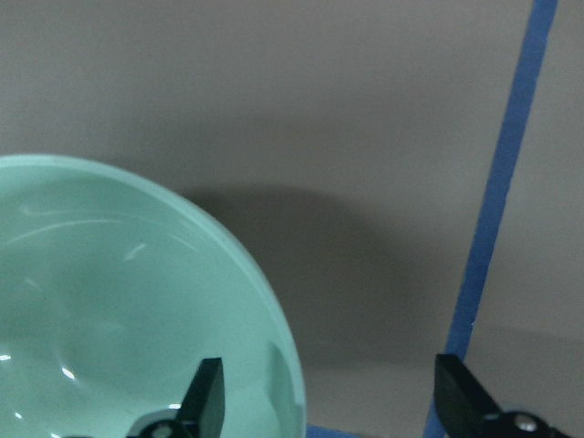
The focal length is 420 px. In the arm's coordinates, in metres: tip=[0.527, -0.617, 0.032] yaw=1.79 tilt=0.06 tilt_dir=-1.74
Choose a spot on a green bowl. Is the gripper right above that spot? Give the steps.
Green bowl: at (126, 286)
Where the gripper would land: (326, 341)
Error right in the image ~ -0.087 m
Error up in the image ~ 0.027 m
Image right, in the arm's axes = (cos(yaw), sin(yaw)) = (cos(1.79), sin(1.79)) = (-0.217, 0.976)
Image up, in the arm's axes = (-sin(yaw), cos(yaw)) = (-0.976, -0.217)
Move = error right * image right + error up * image up = -0.087 * (-0.217, 0.976) + 0.027 * (-0.976, -0.217) = (-0.007, -0.091) m
New position = tip + move = (0.527, -0.617) + (-0.007, -0.091) = (0.520, -0.708) m
Distance to move = sqrt((-0.007)**2 + (-0.091)**2) = 0.091 m
Lined up (within 0.02 m)? 0.091 >= 0.02, so no
